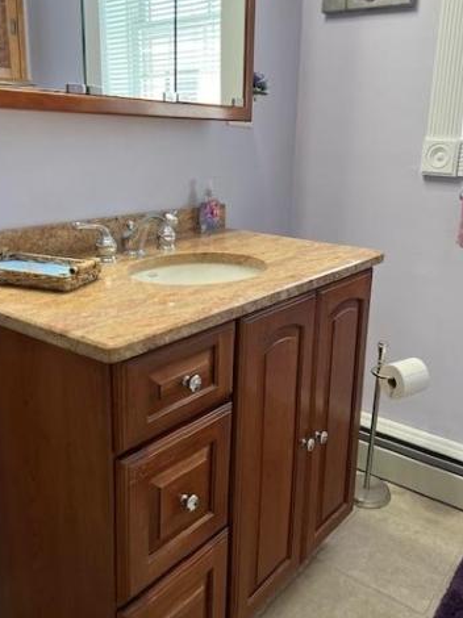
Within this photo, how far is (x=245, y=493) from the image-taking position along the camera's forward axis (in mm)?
1227

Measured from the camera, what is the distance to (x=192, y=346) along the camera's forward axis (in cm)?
99

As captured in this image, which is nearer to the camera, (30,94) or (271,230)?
(30,94)

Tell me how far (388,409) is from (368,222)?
0.67 m

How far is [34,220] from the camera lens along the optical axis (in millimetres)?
1296

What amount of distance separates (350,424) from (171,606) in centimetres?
74

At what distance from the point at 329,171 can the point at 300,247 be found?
0.62 metres

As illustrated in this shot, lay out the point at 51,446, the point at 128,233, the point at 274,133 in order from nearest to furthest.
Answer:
the point at 51,446
the point at 128,233
the point at 274,133

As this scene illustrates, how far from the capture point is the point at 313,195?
2108 mm

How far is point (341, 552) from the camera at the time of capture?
1.75m

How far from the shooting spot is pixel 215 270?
1476mm

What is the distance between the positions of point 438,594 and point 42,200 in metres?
1.44

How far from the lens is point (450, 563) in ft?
5.62

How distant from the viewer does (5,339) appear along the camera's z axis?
1002 mm

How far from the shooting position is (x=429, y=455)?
6.52ft

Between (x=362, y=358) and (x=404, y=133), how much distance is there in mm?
775

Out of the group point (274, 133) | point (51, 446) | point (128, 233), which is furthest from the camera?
point (274, 133)

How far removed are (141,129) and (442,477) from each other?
4.81 ft

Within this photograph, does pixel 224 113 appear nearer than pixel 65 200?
No

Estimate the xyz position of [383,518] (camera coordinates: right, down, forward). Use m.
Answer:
(0.49, 0.68, 1.91)

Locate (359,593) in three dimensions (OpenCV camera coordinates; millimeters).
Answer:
(348, 772, 1600)

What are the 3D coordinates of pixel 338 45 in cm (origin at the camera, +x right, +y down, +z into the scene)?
(36, -88, 193)

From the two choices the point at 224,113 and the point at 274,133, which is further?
the point at 274,133
